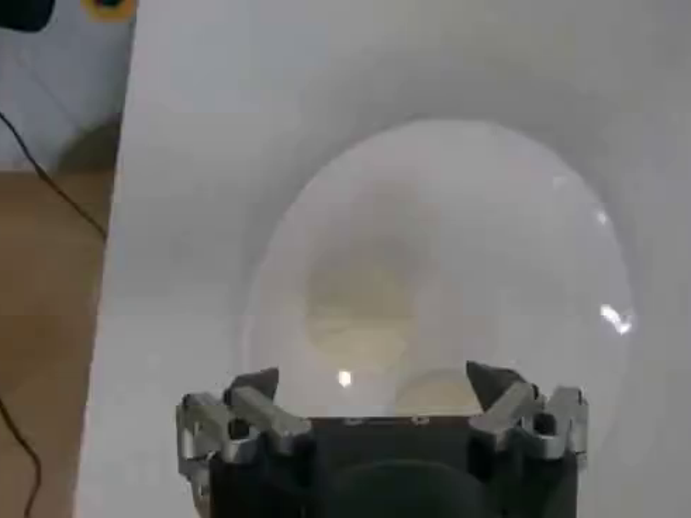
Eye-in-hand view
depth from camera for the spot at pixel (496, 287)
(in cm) about 36.5 cm
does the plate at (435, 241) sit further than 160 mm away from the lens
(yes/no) yes
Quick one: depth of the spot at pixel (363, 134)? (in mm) about 343 mm
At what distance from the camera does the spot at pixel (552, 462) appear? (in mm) about 123 mm
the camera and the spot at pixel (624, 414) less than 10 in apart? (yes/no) no
